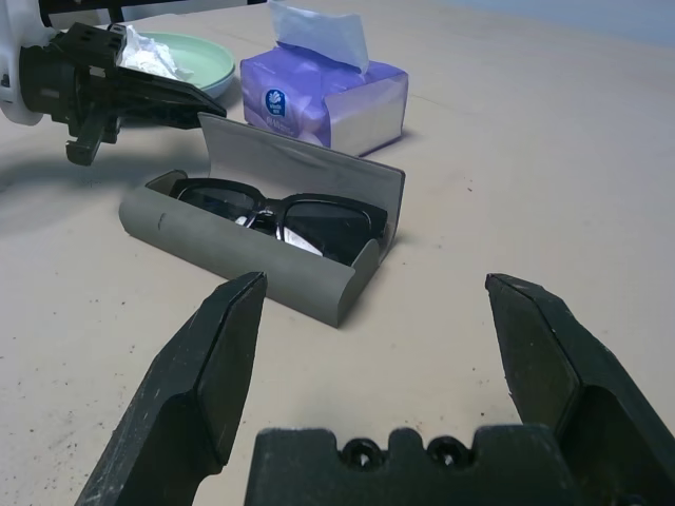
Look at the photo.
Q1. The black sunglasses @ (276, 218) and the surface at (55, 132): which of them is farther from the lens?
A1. the surface at (55, 132)

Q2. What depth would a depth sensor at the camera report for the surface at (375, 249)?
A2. 0.243 metres

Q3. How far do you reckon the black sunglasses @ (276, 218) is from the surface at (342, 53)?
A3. 0.163 metres

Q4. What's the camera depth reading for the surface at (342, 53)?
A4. 0.326 metres

